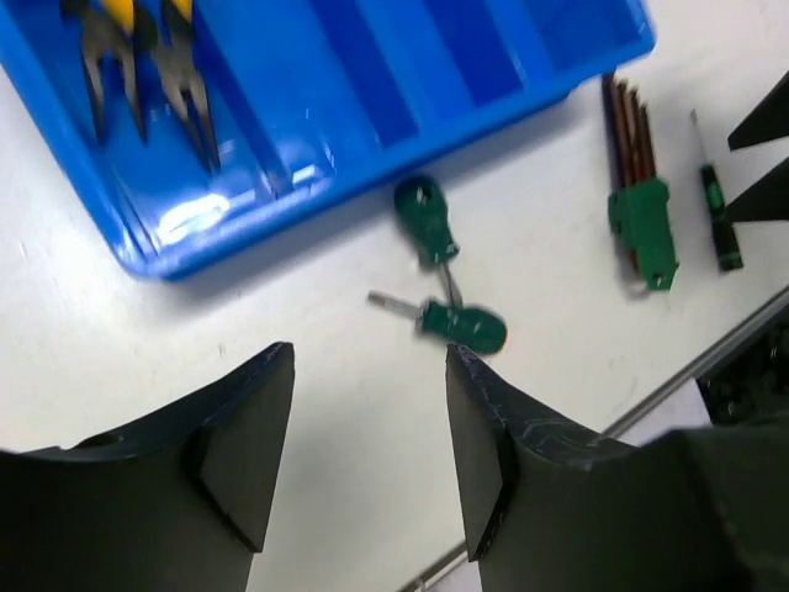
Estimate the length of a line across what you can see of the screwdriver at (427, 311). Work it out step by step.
Physical size ~ 9.2 cm
Endpoints: (377, 292), (504, 340)
Size in the image = sqrt((504 - 377)**2 + (340 - 292)**2) = 136 px
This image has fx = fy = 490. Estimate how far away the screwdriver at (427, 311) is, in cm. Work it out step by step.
Depth = focal length * physical size / size in the image = 490 * 9.2 / 136 = 33.1 cm
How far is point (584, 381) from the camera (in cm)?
38.4
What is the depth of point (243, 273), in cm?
30.5
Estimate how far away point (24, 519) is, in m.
0.04
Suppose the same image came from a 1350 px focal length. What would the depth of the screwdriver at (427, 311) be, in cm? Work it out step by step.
Depth = focal length * physical size / size in the image = 1350 * 9.2 / 136 = 91.3 cm
